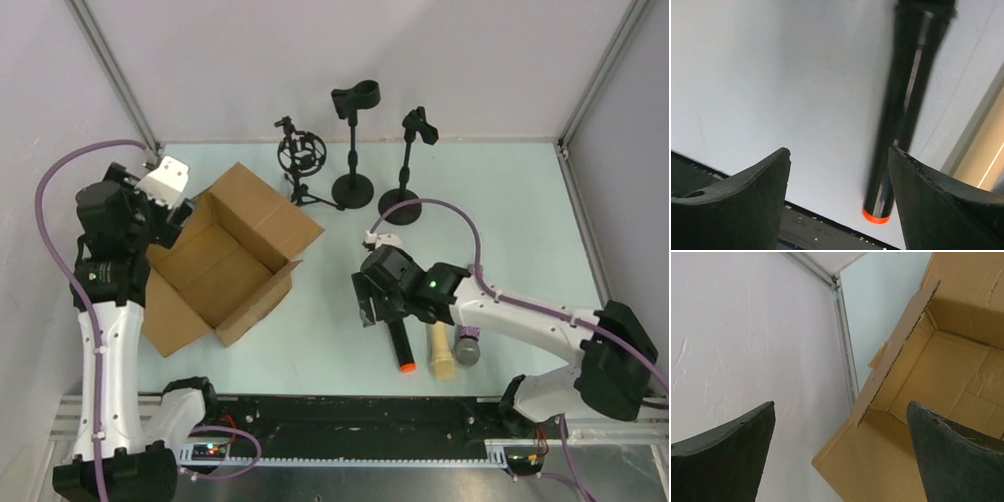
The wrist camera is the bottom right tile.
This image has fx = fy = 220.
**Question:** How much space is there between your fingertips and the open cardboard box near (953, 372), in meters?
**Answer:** About 0.310 m.

